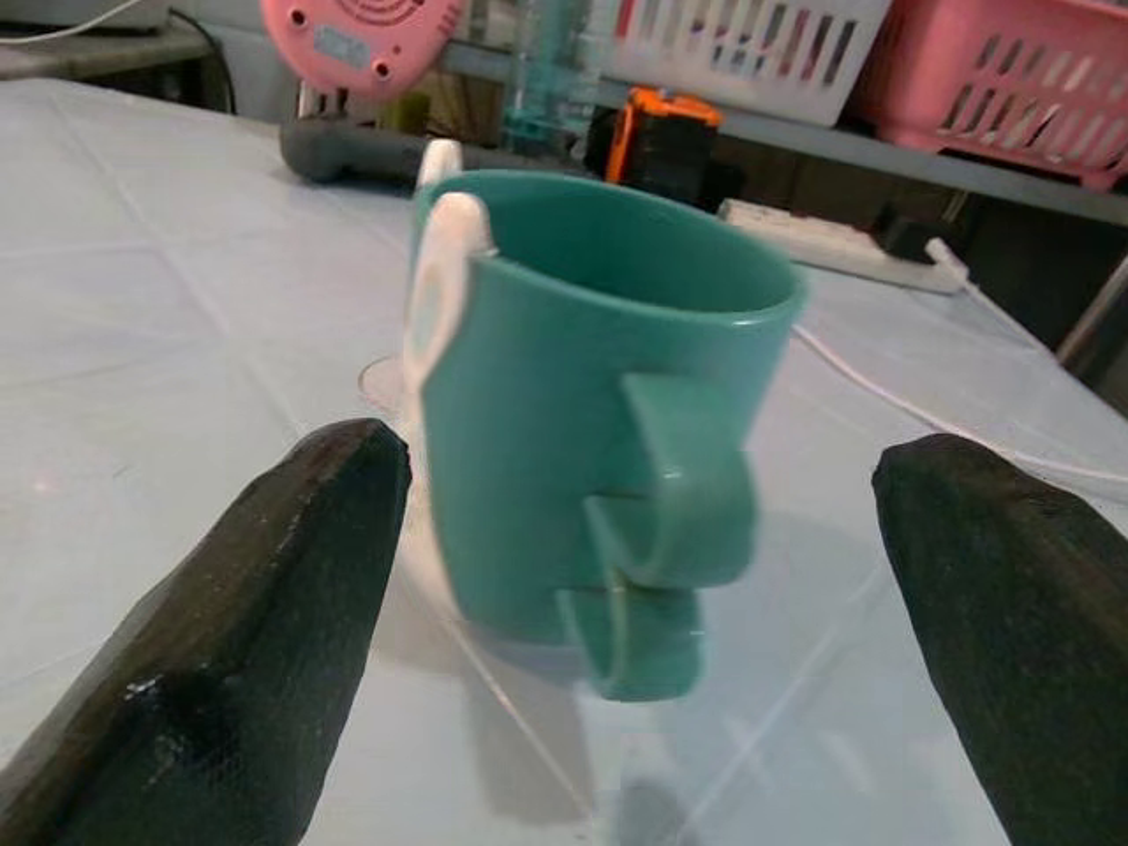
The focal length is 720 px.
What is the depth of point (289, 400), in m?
0.235
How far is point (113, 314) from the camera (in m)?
0.259
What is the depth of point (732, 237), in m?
0.177
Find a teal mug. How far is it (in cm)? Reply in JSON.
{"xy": [593, 348], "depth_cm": 11.7}
